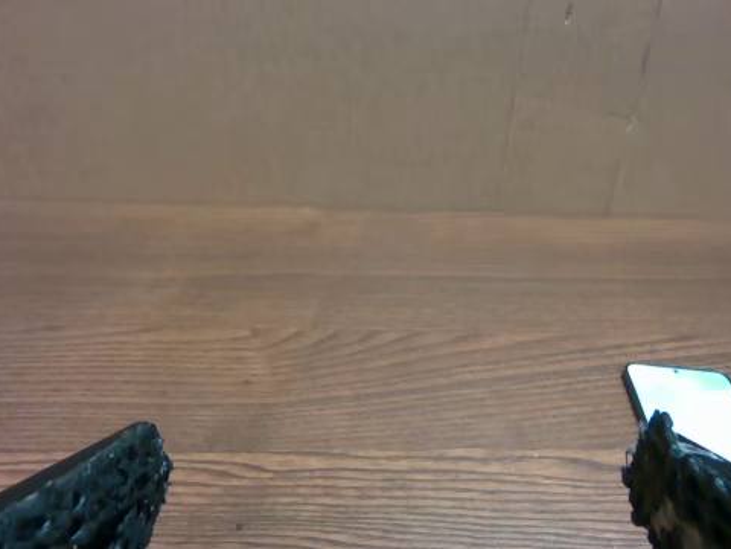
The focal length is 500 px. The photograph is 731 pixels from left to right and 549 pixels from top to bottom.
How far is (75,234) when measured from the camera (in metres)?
0.553

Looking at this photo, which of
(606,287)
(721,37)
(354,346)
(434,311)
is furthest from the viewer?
(721,37)

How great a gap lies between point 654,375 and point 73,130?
646 millimetres

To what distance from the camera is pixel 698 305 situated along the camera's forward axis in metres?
0.434

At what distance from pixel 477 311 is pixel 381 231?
0.591ft

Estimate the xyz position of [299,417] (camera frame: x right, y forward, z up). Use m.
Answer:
(-0.042, 0.324, -0.092)

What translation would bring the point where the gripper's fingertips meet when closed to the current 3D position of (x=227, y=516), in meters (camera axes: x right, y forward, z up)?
(-0.079, 0.170, -0.093)

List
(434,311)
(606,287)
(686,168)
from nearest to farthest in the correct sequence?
1. (434,311)
2. (606,287)
3. (686,168)

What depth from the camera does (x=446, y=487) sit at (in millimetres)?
277

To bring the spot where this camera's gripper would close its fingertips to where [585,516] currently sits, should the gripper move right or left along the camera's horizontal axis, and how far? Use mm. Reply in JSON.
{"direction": "right", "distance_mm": 113}

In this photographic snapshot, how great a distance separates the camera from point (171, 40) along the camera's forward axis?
21.36 inches

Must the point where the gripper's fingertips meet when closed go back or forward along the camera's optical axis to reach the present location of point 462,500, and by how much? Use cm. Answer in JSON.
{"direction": "forward", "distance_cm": 17.5}

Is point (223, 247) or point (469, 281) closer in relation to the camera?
point (469, 281)

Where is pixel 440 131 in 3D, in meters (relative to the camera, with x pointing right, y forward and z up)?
(0.089, 0.577, 0.167)

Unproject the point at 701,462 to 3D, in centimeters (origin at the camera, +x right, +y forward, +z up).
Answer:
(5.3, 7.3, -3.0)

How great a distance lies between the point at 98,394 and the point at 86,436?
3.8 centimetres

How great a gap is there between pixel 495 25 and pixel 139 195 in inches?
18.24

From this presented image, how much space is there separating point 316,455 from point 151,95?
1.513 feet

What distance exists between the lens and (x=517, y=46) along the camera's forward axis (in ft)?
1.735

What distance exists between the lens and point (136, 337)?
0.397 m

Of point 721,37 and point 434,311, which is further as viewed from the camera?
point 721,37

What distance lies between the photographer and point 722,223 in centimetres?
59.5

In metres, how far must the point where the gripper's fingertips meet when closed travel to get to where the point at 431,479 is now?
0.207

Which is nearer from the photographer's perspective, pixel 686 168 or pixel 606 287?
pixel 606 287

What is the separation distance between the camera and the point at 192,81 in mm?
563

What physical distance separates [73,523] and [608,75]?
62.1cm

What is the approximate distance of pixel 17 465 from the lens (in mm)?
297
